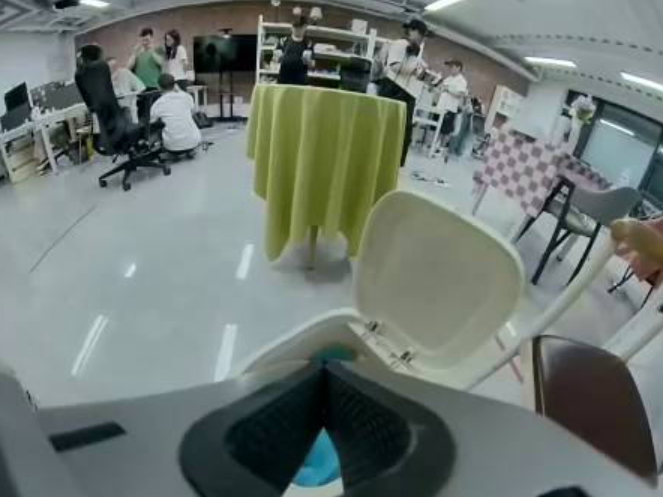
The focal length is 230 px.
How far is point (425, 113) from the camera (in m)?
3.196
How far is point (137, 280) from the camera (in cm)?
87.2
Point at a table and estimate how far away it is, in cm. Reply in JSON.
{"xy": [326, 162], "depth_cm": 72.1}
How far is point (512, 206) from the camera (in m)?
2.122
